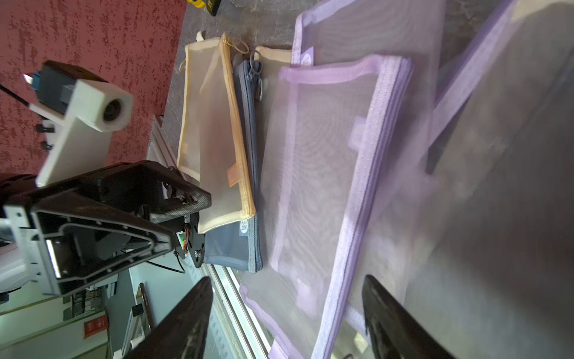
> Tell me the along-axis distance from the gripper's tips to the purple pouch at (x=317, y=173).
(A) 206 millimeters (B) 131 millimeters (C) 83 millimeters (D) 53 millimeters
C
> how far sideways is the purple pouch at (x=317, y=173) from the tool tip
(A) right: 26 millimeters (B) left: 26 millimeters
A
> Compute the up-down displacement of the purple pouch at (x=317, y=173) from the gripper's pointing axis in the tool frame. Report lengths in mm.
up: 17 millimeters
